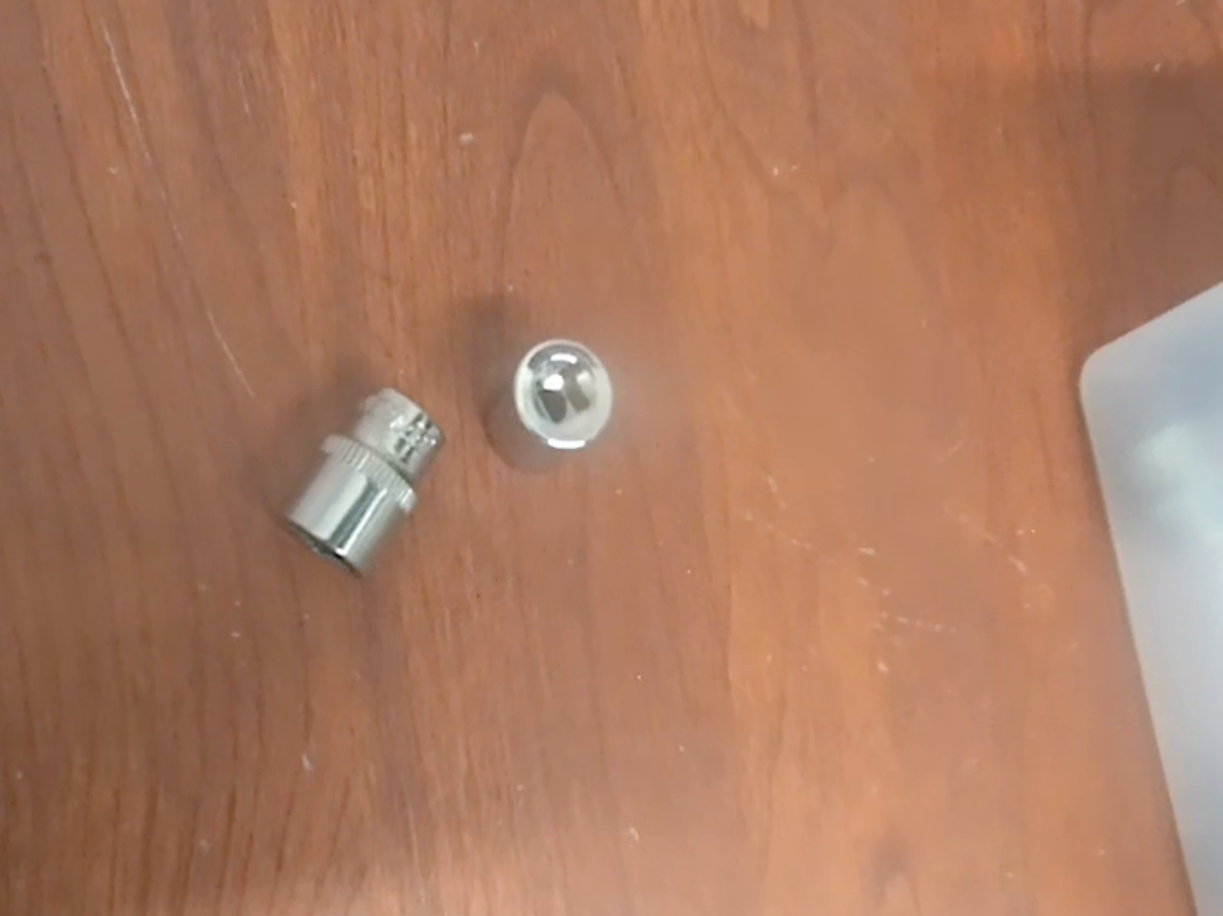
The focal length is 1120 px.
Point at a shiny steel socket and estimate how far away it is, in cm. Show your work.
Location: (352, 502)
Edges: (321, 552), (413, 402)
Size in pixels = √((413 - 321)² + (552 - 402)²) = 176 px
Actual size ≈ 2.6 cm
Distance = focal length · actual size / size in pixels = 1120 · 2.6 / 176 = 16.5 cm
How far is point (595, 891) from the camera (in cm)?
19.1
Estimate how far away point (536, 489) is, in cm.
19.5
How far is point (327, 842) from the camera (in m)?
0.178
